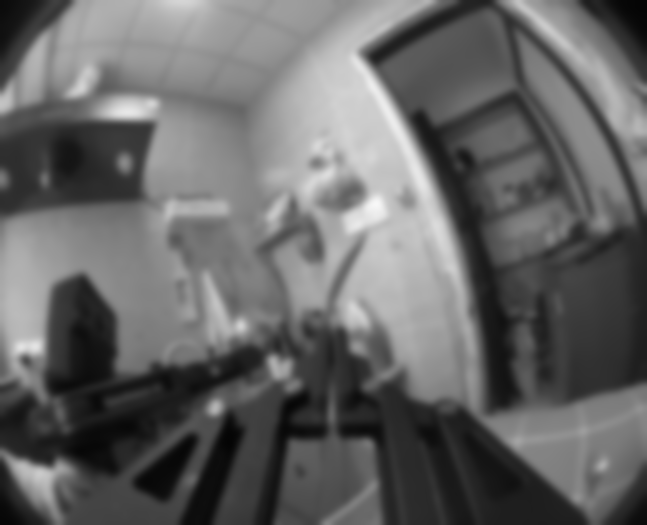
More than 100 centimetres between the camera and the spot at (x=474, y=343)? No.
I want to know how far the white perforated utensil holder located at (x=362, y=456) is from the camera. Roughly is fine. Around 19 centimetres.
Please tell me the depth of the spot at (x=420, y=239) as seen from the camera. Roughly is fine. Around 69 centimetres.
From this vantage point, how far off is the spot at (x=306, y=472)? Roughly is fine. Around 18 centimetres.
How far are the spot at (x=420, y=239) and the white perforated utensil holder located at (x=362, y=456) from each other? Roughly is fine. Around 62 centimetres.
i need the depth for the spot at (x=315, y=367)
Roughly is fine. Around 9 centimetres.
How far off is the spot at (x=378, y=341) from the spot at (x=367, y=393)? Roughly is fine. Around 72 centimetres.
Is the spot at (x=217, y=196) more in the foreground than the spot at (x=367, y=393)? No.
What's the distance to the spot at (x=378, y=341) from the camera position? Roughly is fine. Around 75 centimetres.
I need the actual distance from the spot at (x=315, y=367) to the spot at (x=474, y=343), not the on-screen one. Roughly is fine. Around 69 centimetres.
